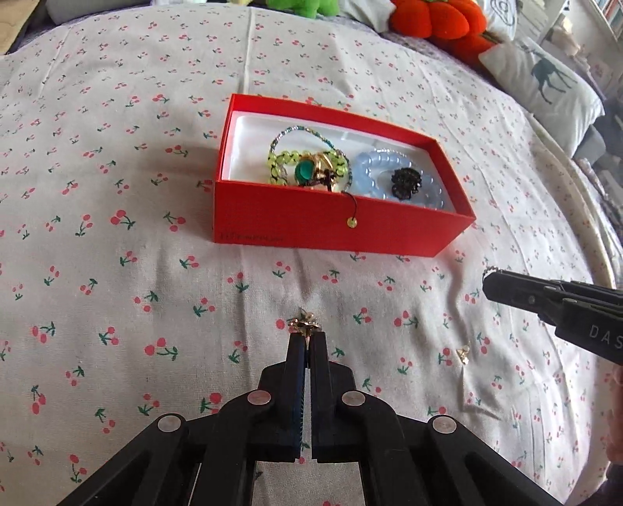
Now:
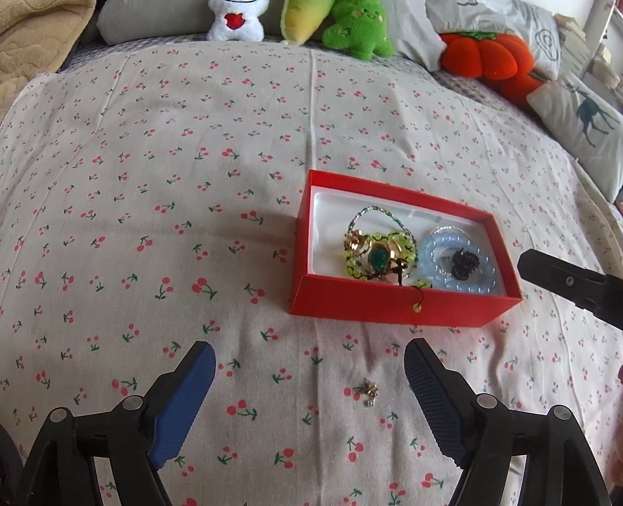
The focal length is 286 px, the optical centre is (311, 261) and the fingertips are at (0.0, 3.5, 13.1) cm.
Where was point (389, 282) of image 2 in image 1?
[315, 189]
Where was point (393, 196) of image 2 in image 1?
[323, 118]
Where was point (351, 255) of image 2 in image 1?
[275, 165]
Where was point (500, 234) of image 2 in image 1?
[446, 160]
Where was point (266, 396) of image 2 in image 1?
[187, 331]
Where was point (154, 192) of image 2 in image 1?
[84, 141]
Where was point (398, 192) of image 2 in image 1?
[329, 113]
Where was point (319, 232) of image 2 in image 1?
[240, 151]
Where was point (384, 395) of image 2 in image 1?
[324, 327]
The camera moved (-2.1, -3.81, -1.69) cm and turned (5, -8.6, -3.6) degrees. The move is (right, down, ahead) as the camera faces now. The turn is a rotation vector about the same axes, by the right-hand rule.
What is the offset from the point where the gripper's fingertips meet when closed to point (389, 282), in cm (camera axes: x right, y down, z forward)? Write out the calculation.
In image 1: (315, 189)
Lens distortion: small
With the camera's turn undone = (315, 189) rotated by (-5, 8.6, 3.6) degrees = (362, 216)
Parallax in y = 216 − 282 = -66 px
Pixels from centre = 216 − 261 = -45 px
Depth = (focal length × move down − pixels from centre × move ahead) ÷ parallax = (286 × (-3.81) − (-45) × (-1.69)) ÷ (-66) = (-1089.66 − 76.05) ÷ (-66) = -1165.71 ÷ (-66) = 17.7 cm
Right of the camera ≈ 5.0 cm
Down from the camera ≈ 1.3 cm
Offset = (right, down, depth) − fingertips = (5.0, 1.3, 17.7) − (0.0, 3.5, 13.1) = (5.0, -2.2, 4.6) cm
Between the fingers? no
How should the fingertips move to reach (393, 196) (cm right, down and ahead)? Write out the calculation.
In image 1: (323, 118)
Lens distortion: too large to triangulate
Depth by eye ≈ 22.3 cm
Right of the camera ≈ 6.7 cm
Down from the camera ≈ -5.3 cm
Offset = (right, down, depth) − fingertips = (6.7, -5.3, 22.3) − (0.0, 3.5, 13.1) = (6.7, -8.8, 9.2) cm
Between the fingers? no
